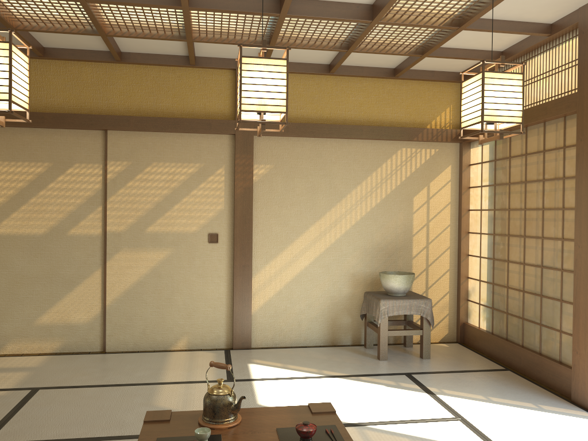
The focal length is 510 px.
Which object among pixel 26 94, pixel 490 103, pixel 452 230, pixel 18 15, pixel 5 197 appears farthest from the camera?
pixel 452 230

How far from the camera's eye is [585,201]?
3.76m

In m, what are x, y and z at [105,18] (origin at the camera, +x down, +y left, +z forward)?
(-1.62, 1.51, 4.07)

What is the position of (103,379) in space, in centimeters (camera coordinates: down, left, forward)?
(133, 159, 426)

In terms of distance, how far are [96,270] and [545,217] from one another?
425 centimetres

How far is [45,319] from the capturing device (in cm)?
506

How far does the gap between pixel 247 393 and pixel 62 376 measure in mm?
1630

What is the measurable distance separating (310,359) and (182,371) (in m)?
1.22

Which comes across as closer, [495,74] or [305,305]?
[495,74]

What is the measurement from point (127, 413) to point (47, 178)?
2.64 meters

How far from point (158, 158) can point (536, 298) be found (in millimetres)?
3814

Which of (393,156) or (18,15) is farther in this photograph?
(393,156)

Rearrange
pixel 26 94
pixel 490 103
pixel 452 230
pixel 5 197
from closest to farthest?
pixel 26 94 → pixel 490 103 → pixel 5 197 → pixel 452 230

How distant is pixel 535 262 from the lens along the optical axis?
14.7 ft

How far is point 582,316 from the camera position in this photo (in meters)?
3.79

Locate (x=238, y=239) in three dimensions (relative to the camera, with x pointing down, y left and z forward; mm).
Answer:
(198, 577, 5250)

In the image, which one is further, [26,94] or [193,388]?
[193,388]

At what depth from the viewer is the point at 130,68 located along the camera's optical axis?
16.8 ft

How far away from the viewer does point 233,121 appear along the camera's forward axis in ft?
17.2

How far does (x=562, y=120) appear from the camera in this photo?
13.7 ft

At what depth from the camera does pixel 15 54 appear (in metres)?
2.17

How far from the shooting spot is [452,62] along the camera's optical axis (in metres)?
5.26

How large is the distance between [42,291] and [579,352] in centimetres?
481
